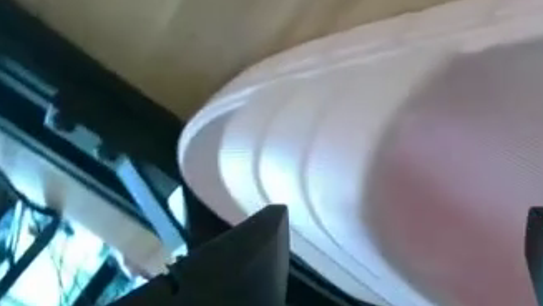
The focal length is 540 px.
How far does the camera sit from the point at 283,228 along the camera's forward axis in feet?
0.331

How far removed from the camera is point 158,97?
0.845ft

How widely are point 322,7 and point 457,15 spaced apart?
0.152ft

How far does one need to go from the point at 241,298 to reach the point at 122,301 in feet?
0.053

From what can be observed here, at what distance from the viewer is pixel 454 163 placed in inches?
6.97

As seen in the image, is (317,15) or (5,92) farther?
(5,92)

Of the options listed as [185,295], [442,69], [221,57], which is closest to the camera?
[185,295]

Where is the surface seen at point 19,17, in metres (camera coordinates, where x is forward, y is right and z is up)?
(0.247, -0.106, 0.058)

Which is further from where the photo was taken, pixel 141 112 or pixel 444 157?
pixel 141 112

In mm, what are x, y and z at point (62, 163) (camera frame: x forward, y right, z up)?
(309, -109, -5)

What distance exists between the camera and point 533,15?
0.134m

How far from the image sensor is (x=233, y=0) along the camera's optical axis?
0.192 meters

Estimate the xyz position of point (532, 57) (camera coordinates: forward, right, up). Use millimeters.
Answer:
(141, 73, 27)

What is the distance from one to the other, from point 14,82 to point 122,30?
0.064 meters

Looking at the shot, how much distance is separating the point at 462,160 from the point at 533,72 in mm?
42

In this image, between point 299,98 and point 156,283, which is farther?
point 299,98

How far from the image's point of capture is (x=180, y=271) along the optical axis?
78mm

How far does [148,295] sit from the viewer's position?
2.84 inches

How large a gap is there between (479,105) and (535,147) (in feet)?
0.085

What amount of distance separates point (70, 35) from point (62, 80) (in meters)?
0.020

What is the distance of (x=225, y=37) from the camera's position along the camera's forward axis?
0.683ft

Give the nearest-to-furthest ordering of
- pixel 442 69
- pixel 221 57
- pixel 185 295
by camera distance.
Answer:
1. pixel 185 295
2. pixel 442 69
3. pixel 221 57

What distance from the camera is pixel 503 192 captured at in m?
0.182
